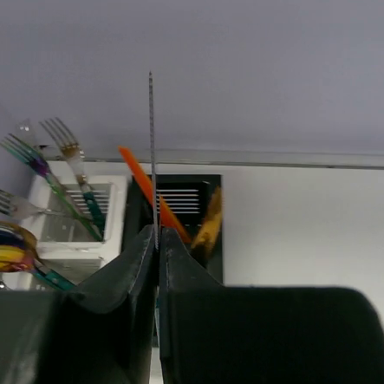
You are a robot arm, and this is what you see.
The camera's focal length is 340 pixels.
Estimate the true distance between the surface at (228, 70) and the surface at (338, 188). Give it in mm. ~248 millimeters
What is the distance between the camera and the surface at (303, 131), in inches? ~21 inches
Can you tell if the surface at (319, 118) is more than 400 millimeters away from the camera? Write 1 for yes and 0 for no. 1
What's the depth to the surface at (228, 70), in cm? ~43 centimeters
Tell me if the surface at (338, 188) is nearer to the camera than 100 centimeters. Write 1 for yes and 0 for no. 1
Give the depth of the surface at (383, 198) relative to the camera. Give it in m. ~0.51 meters
